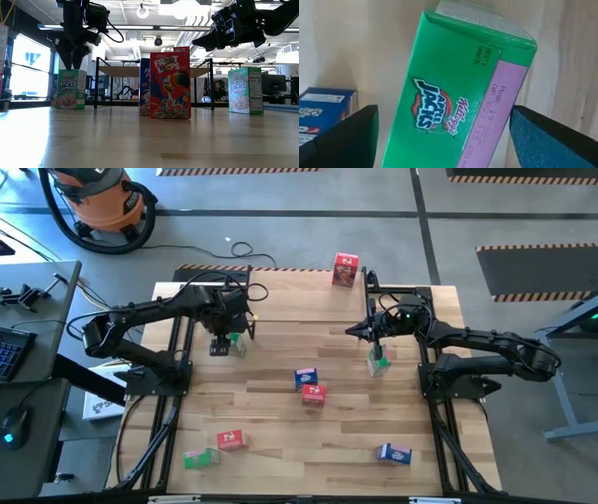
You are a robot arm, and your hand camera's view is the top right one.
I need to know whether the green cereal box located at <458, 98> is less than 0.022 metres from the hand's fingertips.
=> yes
